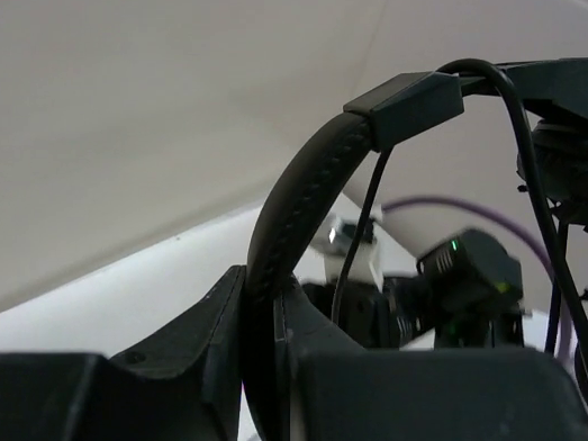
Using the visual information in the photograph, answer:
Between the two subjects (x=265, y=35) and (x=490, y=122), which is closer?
(x=265, y=35)

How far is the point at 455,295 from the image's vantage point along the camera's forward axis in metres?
0.364

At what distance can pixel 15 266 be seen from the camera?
65.2 centimetres

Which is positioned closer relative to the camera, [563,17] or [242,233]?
[563,17]

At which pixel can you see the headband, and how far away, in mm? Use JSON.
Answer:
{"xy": [294, 194], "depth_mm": 115}

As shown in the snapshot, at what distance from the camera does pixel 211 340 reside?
0.083 meters

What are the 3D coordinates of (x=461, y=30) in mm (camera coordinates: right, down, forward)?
(298, -337, 789)

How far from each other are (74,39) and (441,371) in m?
0.577

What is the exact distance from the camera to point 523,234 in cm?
82.9

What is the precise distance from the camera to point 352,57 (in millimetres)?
887

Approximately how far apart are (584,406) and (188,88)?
68.3 cm

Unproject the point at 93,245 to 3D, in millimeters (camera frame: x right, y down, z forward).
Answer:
(-342, 43, 741)

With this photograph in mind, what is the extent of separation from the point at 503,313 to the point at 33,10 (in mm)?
544

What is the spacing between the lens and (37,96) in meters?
0.510

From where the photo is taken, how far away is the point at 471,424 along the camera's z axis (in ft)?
0.101

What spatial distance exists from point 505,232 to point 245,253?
0.513 m

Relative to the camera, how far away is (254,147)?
2.837ft

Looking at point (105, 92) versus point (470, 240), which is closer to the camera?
point (470, 240)
